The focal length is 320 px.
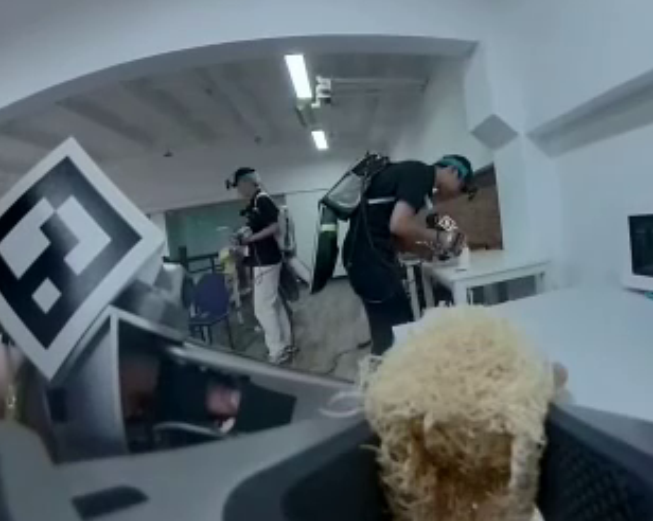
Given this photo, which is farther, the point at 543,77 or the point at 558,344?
the point at 543,77

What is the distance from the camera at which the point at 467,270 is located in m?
1.51

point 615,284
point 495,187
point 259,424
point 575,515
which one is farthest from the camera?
point 495,187

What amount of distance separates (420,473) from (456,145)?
10.574ft

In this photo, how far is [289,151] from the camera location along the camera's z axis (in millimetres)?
5970

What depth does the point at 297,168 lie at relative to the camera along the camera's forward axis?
601.2 centimetres

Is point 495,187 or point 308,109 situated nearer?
point 495,187

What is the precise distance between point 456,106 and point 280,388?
10.466 ft

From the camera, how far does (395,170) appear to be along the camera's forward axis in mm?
1461

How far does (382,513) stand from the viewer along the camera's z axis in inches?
3.71

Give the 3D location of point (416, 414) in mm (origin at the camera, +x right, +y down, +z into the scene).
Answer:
(23, 45, 86)

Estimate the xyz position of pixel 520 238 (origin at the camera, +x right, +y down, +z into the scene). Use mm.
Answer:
(1172, -136, 1719)

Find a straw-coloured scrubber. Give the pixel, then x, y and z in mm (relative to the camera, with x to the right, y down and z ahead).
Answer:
[452, 418], at (32, 46, 81)

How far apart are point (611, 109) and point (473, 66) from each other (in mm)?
1015

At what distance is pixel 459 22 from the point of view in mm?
1584

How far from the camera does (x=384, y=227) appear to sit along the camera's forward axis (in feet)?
4.83

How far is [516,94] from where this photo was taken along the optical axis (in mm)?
1505

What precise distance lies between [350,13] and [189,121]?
16.834ft
